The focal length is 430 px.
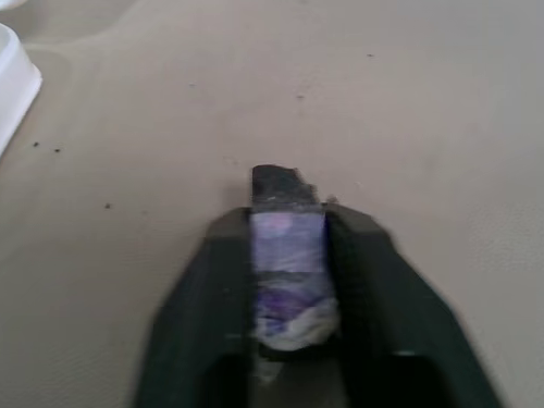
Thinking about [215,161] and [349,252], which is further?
[215,161]

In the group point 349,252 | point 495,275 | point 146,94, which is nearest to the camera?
point 349,252

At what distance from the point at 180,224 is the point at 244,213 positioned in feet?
0.070

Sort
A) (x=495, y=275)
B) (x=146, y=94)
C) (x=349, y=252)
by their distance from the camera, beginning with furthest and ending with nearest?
(x=146, y=94) > (x=495, y=275) > (x=349, y=252)

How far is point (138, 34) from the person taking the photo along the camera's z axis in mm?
159

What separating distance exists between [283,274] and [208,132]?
60 millimetres

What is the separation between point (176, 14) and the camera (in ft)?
0.546

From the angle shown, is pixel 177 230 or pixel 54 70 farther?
pixel 54 70

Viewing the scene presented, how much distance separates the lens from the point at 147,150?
0.405 feet

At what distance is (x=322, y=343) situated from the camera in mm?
79

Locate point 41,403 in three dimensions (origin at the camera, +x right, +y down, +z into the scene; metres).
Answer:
(-0.045, 0.039, 0.084)

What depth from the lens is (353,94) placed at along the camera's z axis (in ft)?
0.454

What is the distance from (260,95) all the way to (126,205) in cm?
5.6

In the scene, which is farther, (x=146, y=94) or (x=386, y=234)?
(x=146, y=94)

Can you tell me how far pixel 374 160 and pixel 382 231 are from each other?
0.045 m

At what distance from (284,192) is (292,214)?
10mm

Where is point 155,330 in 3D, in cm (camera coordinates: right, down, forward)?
(-1.8, 1.9, 6.5)

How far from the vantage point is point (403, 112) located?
134mm

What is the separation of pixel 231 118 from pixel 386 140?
47mm

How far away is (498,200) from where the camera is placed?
115 millimetres

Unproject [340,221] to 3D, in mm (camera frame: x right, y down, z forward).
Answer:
(14, 3, 87)

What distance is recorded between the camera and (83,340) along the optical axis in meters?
0.091

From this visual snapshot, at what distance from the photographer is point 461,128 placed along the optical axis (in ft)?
0.425
